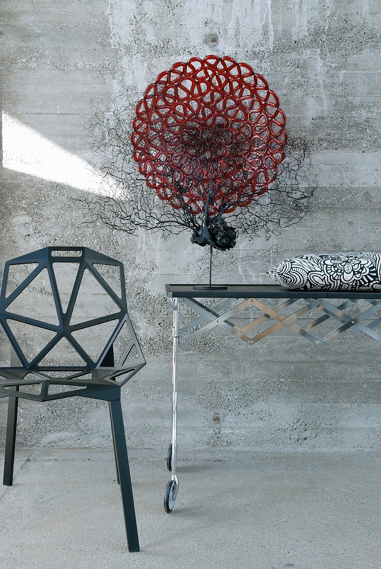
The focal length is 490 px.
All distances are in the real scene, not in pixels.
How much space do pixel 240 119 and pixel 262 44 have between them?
40 centimetres

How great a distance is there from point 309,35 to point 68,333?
1.69 metres

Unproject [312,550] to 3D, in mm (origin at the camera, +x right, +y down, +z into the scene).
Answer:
(370, 806, 1486)

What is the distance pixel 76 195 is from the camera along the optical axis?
89.1 inches

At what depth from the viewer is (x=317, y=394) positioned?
7.57ft

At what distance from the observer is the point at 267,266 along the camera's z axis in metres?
2.28

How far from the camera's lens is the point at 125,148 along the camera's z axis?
2.22 meters

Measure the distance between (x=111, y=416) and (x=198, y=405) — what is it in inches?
34.0

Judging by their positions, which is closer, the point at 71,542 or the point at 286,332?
the point at 71,542

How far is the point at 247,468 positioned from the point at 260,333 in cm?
67

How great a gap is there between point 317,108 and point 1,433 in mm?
2096

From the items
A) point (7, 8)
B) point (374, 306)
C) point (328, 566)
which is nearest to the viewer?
point (328, 566)

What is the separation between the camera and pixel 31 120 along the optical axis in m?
2.23

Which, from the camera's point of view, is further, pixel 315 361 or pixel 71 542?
pixel 315 361

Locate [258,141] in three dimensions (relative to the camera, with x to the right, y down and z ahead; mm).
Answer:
(295, -621, 2127)

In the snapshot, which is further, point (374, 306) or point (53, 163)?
point (53, 163)

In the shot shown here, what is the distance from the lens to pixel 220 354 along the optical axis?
7.57ft

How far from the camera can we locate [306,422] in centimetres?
230

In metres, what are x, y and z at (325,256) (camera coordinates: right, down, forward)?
(0.50, -0.10, 1.80)

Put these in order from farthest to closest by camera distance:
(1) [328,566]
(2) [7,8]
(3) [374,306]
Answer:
(2) [7,8] > (3) [374,306] > (1) [328,566]

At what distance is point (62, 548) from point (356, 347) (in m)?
1.53

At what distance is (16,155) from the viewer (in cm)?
225

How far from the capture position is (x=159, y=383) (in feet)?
7.55
